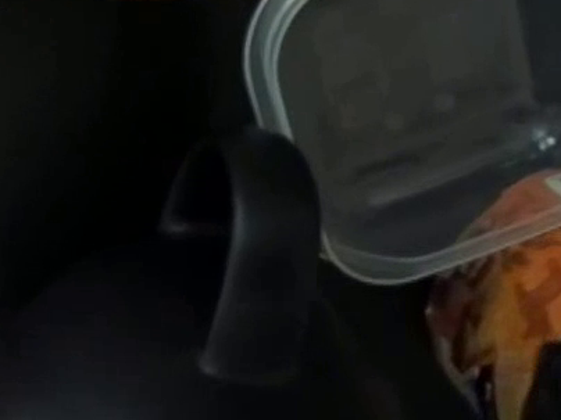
Q: Please report the distance between the lens and pixel 264,337.
A: 199 mm
Q: Depth estimate for pixel 260,35, please.
A: 238 mm
Q: Distance of pixel 288,15 from camera < 100 mm? Answer yes or no.
A: no
Q: Camera distance of pixel 60,327?
A: 226 mm
Q: Which lies at a shorter distance from the camera: pixel 104,348 or pixel 25,183?
A: pixel 104,348
Q: Measure how far pixel 104,348 and pixel 60,327 are from each other.
A: 18 mm
